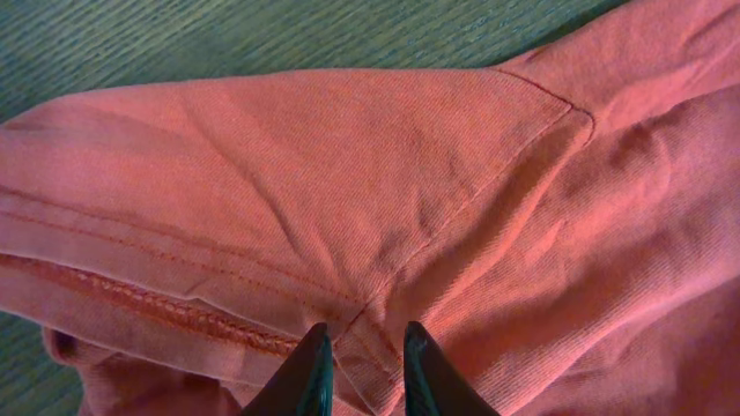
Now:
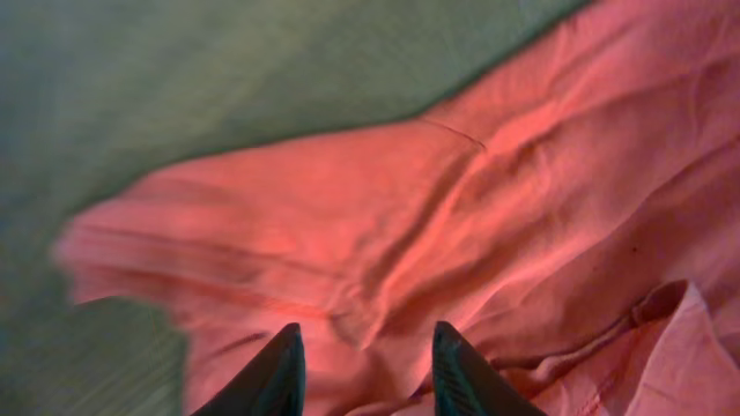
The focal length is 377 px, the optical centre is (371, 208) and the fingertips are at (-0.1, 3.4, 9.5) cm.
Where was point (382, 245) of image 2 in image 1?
[424, 251]
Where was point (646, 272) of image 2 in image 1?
out of view
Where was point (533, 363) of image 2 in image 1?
out of view
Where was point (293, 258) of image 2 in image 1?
[276, 257]
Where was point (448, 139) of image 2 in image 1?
[537, 101]
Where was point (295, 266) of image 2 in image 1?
[278, 271]
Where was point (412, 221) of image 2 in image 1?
[475, 217]
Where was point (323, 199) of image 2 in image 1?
[340, 171]
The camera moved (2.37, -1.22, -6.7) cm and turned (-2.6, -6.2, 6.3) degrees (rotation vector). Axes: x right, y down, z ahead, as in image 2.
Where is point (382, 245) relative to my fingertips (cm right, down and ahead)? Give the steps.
Match in image 1: (424, 251)
Lens distortion: small
Without the rotation = (424, 251) rotated by (2.6, 6.2, -6.3) degrees = (470, 226)
Disparity in x = 470 - 382 = 88 px
Pixels from centre = 470 - 371 = 99 px
Depth = (focal length * move right - pixels from centre * move ahead) / disparity = (377 * 2.37 - 99 * (-6.7)) / 88 = (893.49 - (-663.3)) / 88 = 1556.79 / 88 = 17.7 cm
Right of the camera = (x - centre x) * depth / focal length = (382 - 371) * 17.7 / 377 = 0.5 cm
Down from the camera = (y - centre y) * depth / focal length = (245 - 208) * 17.7 / 377 = 1.7 cm
Offset = (right, down, depth) - fingertips = (0.5, 1.7, 17.7) - (-0.1, 3.4, 9.5) = (0.6, -1.7, 8.2) cm
Is that point where the fingertips would close? no
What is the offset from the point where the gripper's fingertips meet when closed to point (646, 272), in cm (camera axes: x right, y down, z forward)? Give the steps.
Match in image 1: out of view, so can't triangulate
Estimated depth ~ 17.5 cm
Right of the camera ~ 13.0 cm
Down from the camera ~ 3.0 cm
Offset = (right, down, depth) - fingertips = (13.0, 3.0, 17.5) - (-0.1, 3.4, 9.5) = (13.1, -0.4, 8.0) cm
Is that point where the fingertips would close? no
